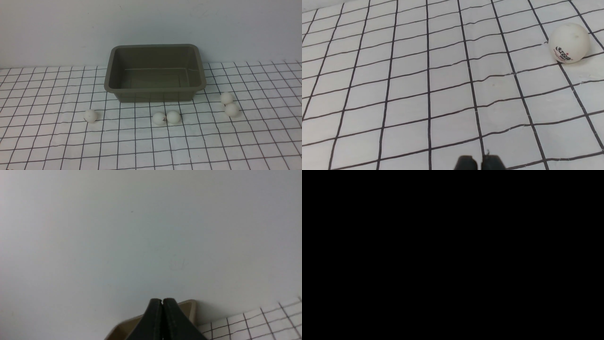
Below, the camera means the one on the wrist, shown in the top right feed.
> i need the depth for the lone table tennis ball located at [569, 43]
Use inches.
12.5 in
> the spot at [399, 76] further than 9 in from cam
yes
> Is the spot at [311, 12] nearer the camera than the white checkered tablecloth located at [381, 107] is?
no
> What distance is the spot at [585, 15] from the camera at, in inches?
15.6 in
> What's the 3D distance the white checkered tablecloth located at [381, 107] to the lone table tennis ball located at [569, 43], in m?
0.199 m
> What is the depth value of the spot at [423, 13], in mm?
488 mm
